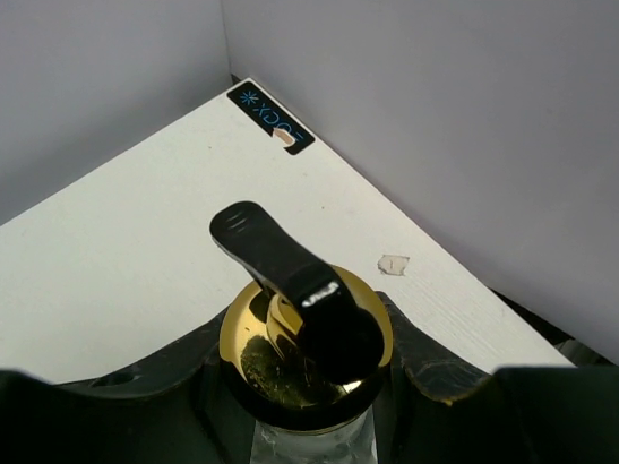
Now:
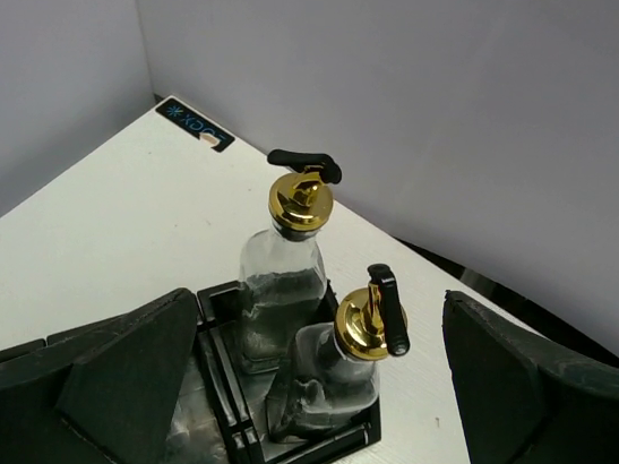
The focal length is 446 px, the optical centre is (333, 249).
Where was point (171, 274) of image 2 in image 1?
[203, 308]
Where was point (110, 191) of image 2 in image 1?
[155, 191]
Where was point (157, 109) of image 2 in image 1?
[229, 93]
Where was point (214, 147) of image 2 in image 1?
[288, 148]
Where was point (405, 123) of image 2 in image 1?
[551, 155]
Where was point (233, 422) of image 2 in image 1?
out of view
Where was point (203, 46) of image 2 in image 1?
[288, 21]
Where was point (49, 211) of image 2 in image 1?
[83, 206]
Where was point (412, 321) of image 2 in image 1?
hidden
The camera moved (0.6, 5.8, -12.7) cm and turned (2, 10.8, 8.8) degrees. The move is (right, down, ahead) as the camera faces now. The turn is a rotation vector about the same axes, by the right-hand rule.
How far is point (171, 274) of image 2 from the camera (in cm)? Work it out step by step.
Same point in image 1: (203, 308)
Lens distortion: small
Corrected for the turn = (203, 308) rotated by (-2, -10.8, -8.8) degrees = (118, 357)
Disparity in y = 357 - 274 = 83 px
Pixels from centre = 357 - 249 = 108 px
Depth = (focal length · move down - pixels from centre · move ahead) / disparity = (446 · 5.8 - 108 · (-12.7)) / 83 = (2586.8 - (-1371.6)) / 83 = 3958.4 / 83 = 47.7 cm
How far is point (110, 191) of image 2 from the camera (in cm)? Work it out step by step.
Same point in image 1: (155, 191)
Lens distortion: small
Corrected for the turn = (155, 191) rotated by (-2, -10.8, -8.8) degrees = (43, 239)
Disparity in x = 43 - 110 = -67 px
Pixels from centre = 43 - 333 = -290 px
Depth = (focal length · move right - pixels from centre · move ahead) / disparity = (446 · 0.6 - (-290) · (-12.7)) / (-67) = (267.6 - 3683) / (-67) = -3415.4 / (-67) = 51.0 cm
